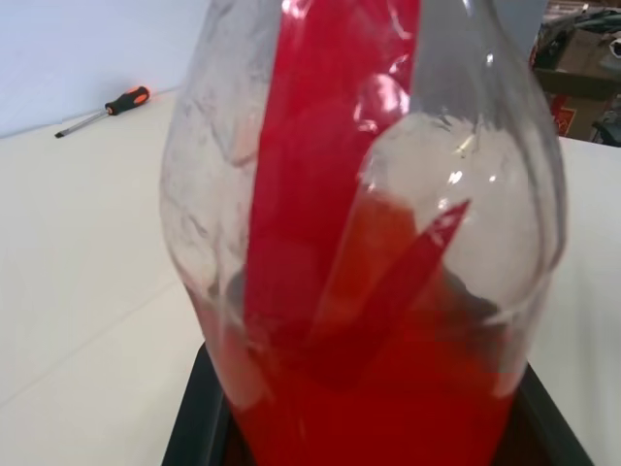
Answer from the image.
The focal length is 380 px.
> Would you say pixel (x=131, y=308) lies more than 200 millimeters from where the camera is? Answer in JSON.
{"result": true}
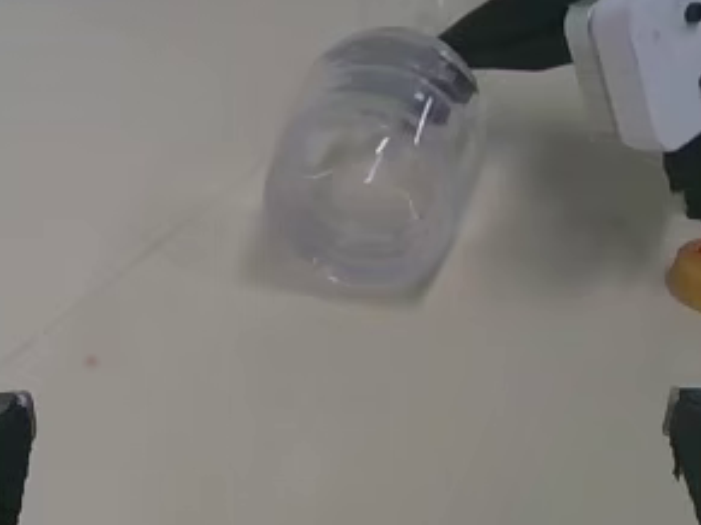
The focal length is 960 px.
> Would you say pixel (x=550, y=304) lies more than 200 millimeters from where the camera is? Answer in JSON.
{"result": true}
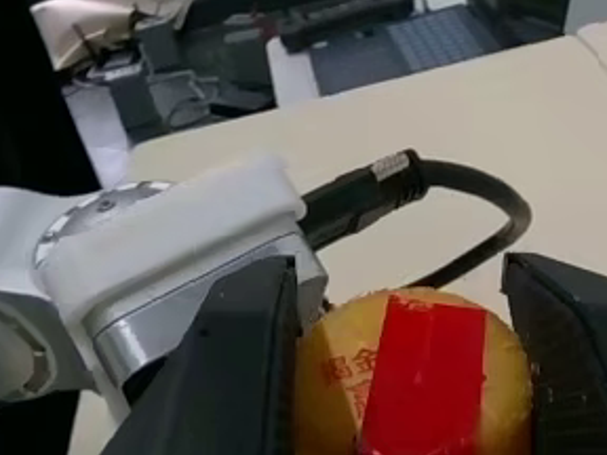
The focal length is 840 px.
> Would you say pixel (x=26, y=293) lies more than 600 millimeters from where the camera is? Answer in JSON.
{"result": false}
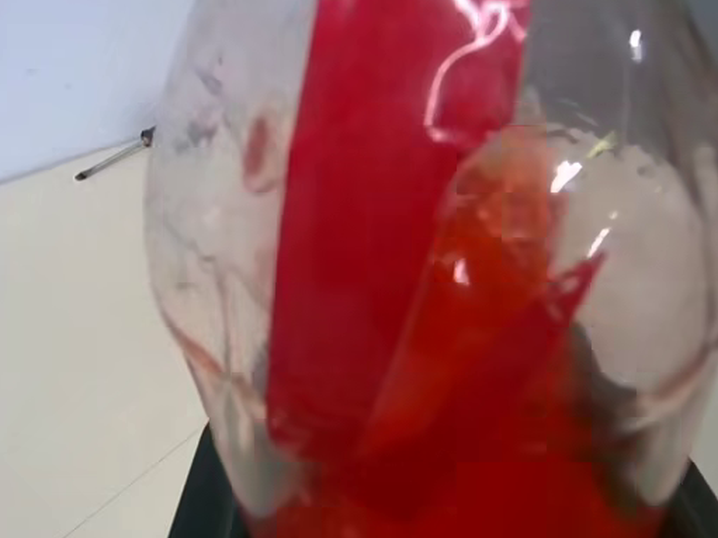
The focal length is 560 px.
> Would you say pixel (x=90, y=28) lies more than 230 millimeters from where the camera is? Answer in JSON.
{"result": true}
